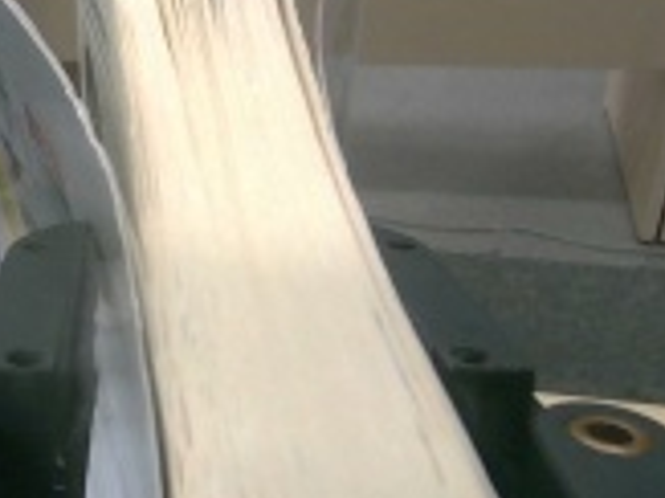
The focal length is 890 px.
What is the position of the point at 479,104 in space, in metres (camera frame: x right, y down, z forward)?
(0.324, -0.336, 2.174)

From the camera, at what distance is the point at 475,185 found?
6.122ft

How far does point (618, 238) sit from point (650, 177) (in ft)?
0.396

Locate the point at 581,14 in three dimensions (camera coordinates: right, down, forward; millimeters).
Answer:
(368, -361, 1471)

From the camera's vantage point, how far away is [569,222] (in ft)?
5.763

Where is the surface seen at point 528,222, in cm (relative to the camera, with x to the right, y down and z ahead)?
(34.6, -5.0, 175.5)

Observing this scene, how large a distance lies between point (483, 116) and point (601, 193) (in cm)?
37.8

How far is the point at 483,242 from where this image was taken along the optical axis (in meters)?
1.701

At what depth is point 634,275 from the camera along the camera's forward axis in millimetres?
1623

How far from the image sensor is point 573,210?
1.791 meters

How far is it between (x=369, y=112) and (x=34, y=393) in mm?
2097

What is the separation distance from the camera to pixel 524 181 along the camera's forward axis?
188.6 cm

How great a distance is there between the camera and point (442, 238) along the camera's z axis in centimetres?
170.7

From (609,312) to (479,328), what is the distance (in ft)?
4.968

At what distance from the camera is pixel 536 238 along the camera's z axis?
5.617 ft

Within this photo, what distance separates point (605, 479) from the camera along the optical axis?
0.070 m

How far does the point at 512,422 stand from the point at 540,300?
151.5cm
